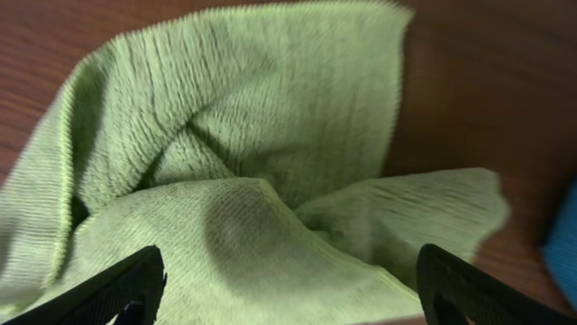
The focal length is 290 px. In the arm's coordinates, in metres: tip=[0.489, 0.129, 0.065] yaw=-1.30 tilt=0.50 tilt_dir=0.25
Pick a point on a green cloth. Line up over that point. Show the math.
Green cloth: at (205, 153)
Going straight down, the gripper lands at: (284, 245)
Error right in the picture ≈ -0.042 m
Error up in the picture ≈ 0.043 m
Picture right, in the arm's axes = (cos(yaw), sin(yaw)) = (cos(-1.30), sin(-1.30)) = (0.267, -0.964)
Picture up, in the arm's axes = (-sin(yaw), cos(yaw)) = (0.964, 0.267)
Move = error right × picture right + error up × picture up = -0.042 × (0.267, -0.964) + 0.043 × (0.964, 0.267) = (0.030, 0.052) m
Goal = tip + move = (0.489, 0.129) + (0.030, 0.052) = (0.519, 0.181) m
Length of the move = √(0.030² + 0.052²) = 0.060 m
Lined up before the move (within 0.02 m)? 0.060 ≥ 0.02, so no
